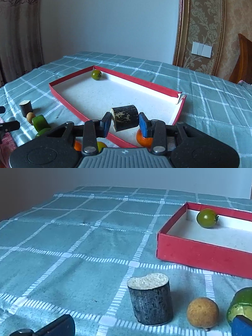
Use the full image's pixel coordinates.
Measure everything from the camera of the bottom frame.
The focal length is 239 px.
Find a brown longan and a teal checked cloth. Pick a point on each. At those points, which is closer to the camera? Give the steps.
Brown longan: at (202, 311), depth: about 18.4 cm
Teal checked cloth: at (32, 254), depth: about 29.3 cm
Compare the depths: 18.4 < 29.3
Answer: brown longan
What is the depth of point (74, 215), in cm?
44.8
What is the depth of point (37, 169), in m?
0.816
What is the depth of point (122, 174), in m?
0.878
